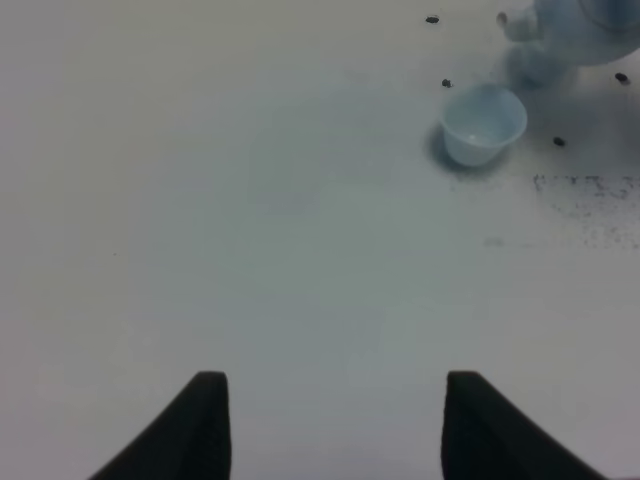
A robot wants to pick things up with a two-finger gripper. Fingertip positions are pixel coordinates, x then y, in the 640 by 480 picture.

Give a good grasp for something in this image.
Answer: [[418, 130], [529, 161]]

